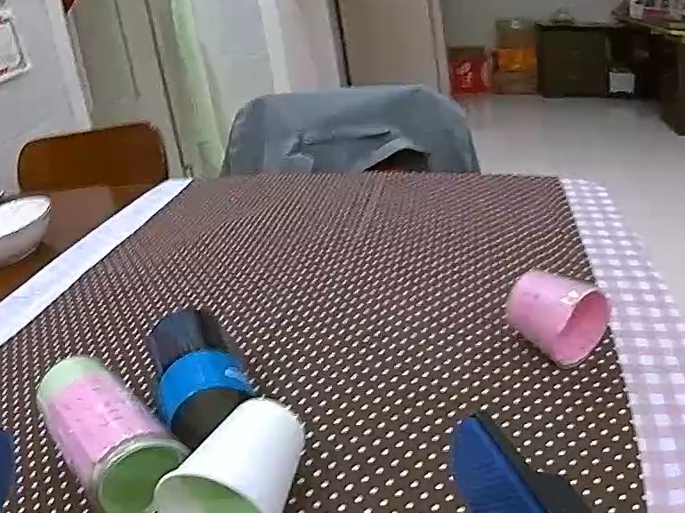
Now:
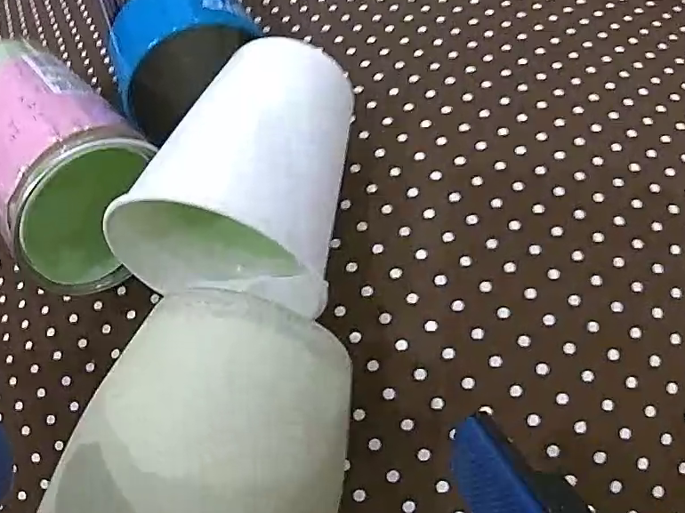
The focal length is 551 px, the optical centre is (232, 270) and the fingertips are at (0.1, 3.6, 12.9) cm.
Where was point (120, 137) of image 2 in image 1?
[167, 441]
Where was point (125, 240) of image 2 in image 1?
[164, 499]
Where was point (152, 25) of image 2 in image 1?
[190, 381]
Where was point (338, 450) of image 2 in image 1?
out of view
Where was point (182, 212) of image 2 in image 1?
[202, 484]
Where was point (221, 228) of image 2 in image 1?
[221, 501]
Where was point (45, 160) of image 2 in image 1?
[123, 446]
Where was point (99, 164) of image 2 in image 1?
[154, 454]
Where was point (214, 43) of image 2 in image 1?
[226, 398]
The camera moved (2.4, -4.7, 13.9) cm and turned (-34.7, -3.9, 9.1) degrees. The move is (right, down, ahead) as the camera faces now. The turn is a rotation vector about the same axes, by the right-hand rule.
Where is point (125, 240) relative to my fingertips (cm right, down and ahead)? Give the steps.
In image 1: (164, 499)
Lens distortion: significant, but it mostly cancels in the depth
Without the rotation = (164, 499) rotated by (34.7, 3.9, -9.1) degrees = (214, 157)
Shift in x = 214 − 125 = 89 px
Pixels from centre = 214 − 232 = -18 px
Depth = (focal length × move right − pixels from centre × move ahead) ÷ shift = (551 × 2.4 − (-18) × 13.9) ÷ 89 = (1322.4 − (-250.2)) ÷ 89 = 1572.6 ÷ 89 = 17.7 cm
Right of the camera = (x − centre x) × depth ÷ focal length = (125 − 232) × 17.7 ÷ 551 = -3.4 cm
Down from the camera = (y − centre y) × depth ÷ focal length = (240 − 270) × 17.7 ÷ 551 = -1.0 cm
From the fingertips = (right, down, depth) − fingertips = (-3.4, -1.0, 17.7) − (0.1, 3.6, 12.9) = (-3.5, -4.6, 4.8) cm
Between the fingers? no
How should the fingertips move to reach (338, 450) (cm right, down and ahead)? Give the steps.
In image 1: out of view, so can't triangulate
Depth by eye ≈ 13.4 cm
Right of the camera ≈ 2.7 cm
Down from the camera ≈ 4.6 cm
From the fingertips = (right, down, depth) − fingertips = (2.7, 4.6, 13.4) − (0.1, 3.6, 12.9) = (2.6, 1.0, 0.5) cm
Between the fingers? maybe
